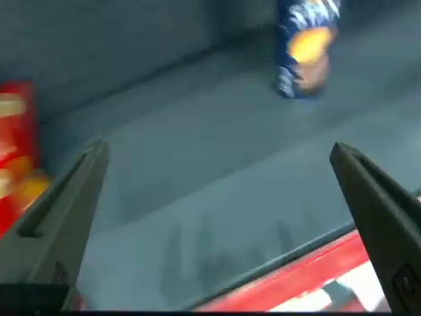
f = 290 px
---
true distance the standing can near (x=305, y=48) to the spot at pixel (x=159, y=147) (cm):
22.0
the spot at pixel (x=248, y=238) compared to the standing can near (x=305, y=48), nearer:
spot at pixel (x=248, y=238)
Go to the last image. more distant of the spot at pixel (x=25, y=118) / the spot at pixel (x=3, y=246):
spot at pixel (x=25, y=118)
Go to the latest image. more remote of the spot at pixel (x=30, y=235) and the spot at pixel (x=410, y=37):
spot at pixel (x=410, y=37)
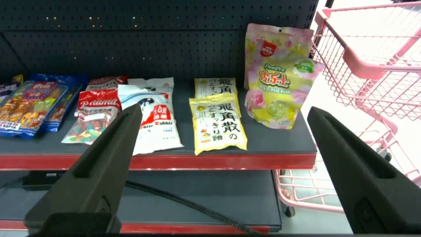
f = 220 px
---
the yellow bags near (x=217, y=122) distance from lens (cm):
55.0
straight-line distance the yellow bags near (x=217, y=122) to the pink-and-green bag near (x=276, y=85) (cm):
16.6
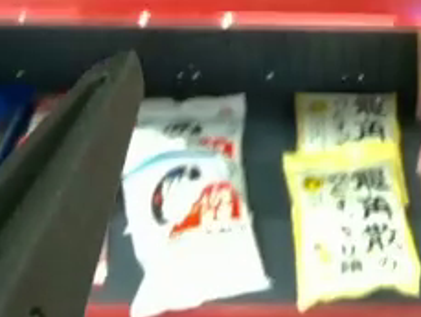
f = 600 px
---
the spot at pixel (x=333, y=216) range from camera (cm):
64.7
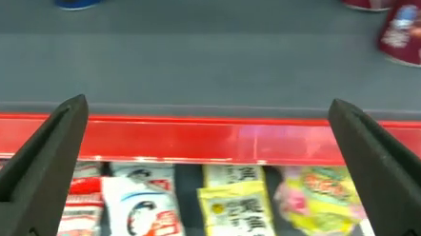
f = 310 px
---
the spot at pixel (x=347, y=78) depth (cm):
28.9
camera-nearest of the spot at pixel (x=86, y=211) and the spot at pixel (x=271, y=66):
spot at pixel (x=271, y=66)
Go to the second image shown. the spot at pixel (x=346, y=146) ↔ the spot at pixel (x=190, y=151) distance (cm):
43.2
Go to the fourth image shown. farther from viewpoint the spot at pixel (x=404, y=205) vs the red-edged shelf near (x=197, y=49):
red-edged shelf near (x=197, y=49)
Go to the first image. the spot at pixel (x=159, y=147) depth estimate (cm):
39.6
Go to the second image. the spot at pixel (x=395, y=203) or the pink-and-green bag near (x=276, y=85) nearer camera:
spot at pixel (x=395, y=203)
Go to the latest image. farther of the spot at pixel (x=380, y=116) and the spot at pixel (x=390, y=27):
spot at pixel (x=390, y=27)
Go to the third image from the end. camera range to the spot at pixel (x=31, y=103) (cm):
59.3
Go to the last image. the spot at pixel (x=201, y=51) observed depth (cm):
31.4
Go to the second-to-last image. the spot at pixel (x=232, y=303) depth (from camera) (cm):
62.5
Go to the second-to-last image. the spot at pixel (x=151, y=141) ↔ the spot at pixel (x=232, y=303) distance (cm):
19.6
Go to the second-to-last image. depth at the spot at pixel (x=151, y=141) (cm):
69.2
